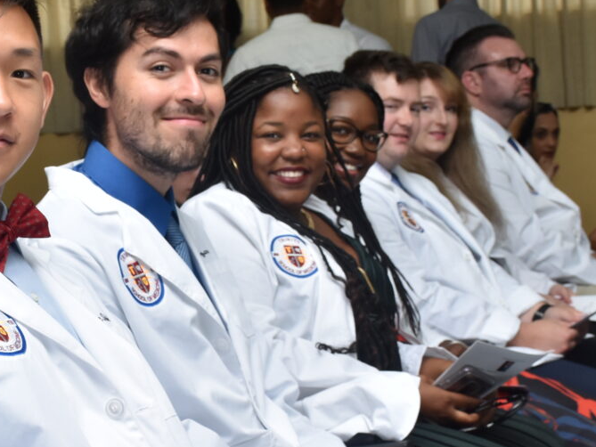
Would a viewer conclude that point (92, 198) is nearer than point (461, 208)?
Yes

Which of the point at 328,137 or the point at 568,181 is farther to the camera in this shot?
the point at 568,181

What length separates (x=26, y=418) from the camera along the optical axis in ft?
4.82

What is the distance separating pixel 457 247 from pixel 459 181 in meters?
0.51

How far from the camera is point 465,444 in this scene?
2597mm

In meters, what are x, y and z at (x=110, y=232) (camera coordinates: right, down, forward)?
(-0.30, 0.01, 2.03)

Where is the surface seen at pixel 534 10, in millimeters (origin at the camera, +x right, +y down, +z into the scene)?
(1095, -994, 6292)

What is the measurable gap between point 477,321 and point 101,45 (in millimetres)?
1561

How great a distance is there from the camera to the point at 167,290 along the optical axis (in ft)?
6.65

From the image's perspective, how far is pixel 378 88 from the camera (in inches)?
141

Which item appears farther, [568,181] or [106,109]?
[568,181]

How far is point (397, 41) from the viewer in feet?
20.9

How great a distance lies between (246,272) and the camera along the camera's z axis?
256 centimetres

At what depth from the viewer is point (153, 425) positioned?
5.47 ft

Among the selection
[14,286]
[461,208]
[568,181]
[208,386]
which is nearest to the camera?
[14,286]

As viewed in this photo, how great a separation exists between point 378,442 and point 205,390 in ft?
1.84

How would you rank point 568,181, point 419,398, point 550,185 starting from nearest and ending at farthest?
point 419,398
point 550,185
point 568,181

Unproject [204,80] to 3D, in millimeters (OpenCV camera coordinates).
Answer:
(-162, -246, 2238)

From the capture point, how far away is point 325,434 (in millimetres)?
2313

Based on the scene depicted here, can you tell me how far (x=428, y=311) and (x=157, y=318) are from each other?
1519mm

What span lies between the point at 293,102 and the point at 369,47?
3.02m

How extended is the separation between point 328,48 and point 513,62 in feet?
2.76

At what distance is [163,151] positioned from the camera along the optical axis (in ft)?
7.12
